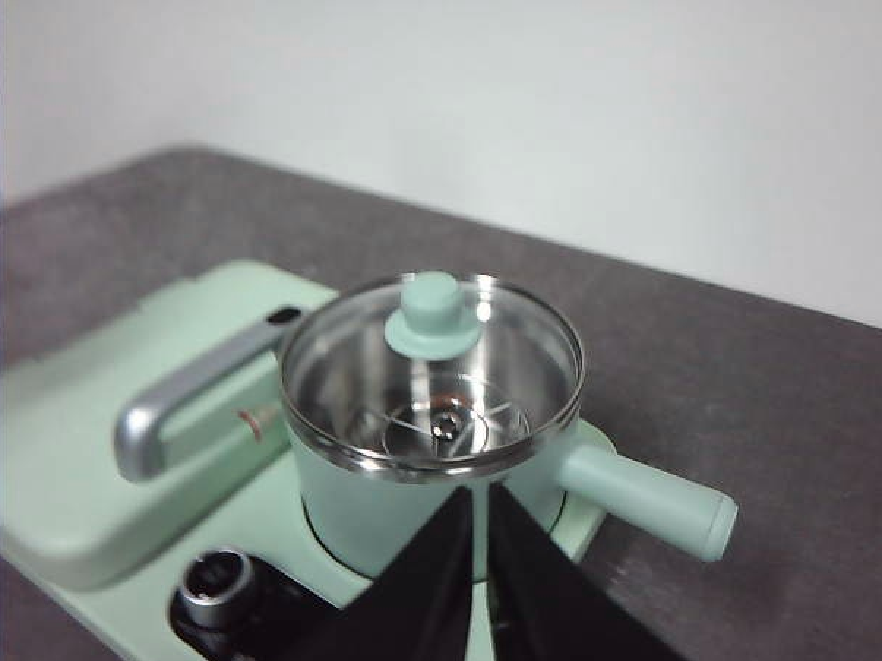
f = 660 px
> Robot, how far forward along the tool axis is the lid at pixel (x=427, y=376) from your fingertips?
0.271 m
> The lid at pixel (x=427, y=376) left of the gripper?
yep
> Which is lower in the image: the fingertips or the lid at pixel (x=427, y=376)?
the fingertips
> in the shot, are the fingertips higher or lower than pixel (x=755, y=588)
higher
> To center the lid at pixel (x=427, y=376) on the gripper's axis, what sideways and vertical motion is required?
0.031 m to the left and 0.092 m down
